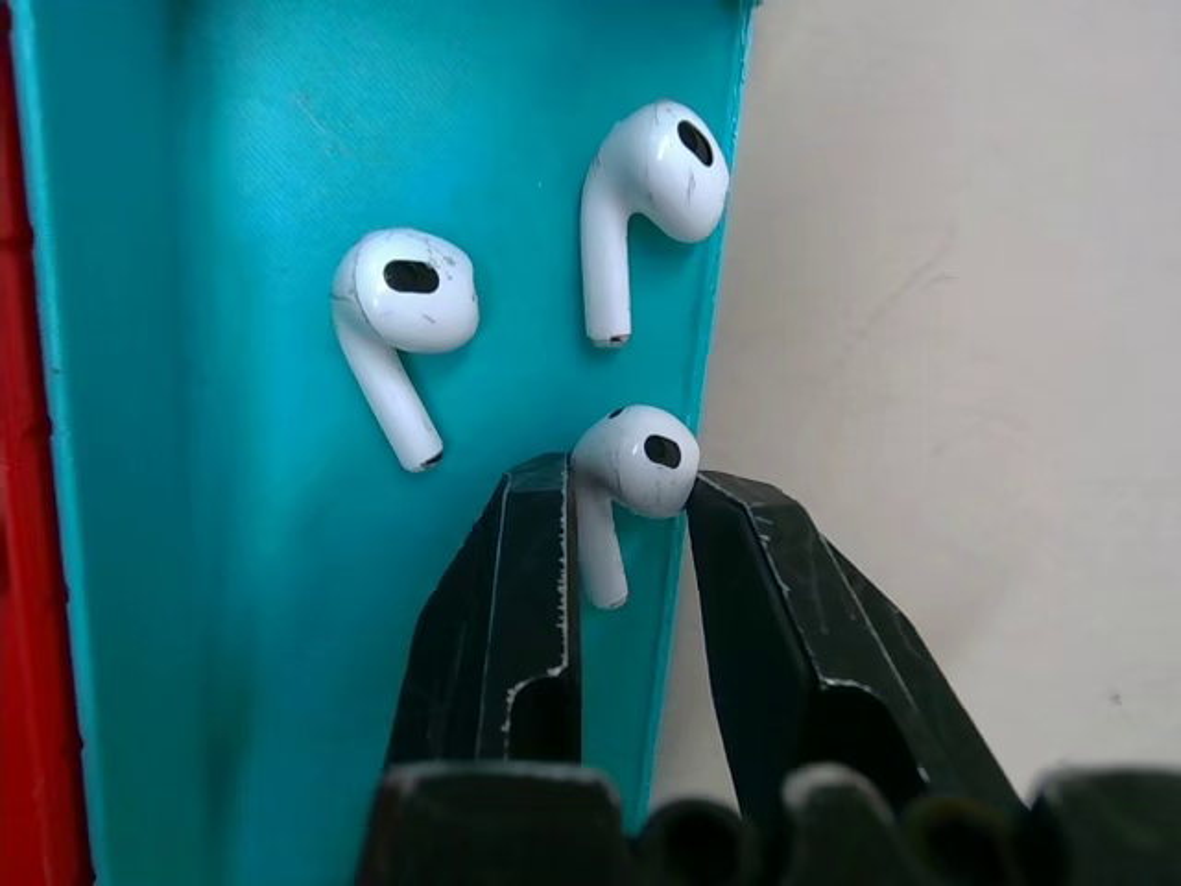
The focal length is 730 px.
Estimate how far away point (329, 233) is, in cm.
8.7
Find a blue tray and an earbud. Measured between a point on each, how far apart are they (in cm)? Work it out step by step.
Blue tray: at (214, 143), depth ≈ 8.2 cm
Earbud: at (403, 287), depth ≈ 8.8 cm
Difference across the image ≈ 2.5 cm
Depth difference = 8.8 - 8.2 = 0.6 cm
Distance = √(difference across the image² + depth difference²) = √(2.5² + 0.6²) = 2.6 cm
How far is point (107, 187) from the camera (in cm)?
6.4
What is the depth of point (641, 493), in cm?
9.1
